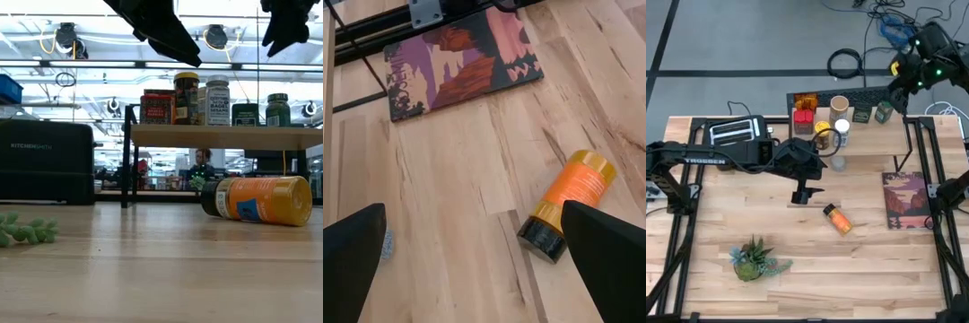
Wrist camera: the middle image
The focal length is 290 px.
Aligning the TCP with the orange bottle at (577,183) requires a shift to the right.
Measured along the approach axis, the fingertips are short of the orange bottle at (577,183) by 0.154 metres.
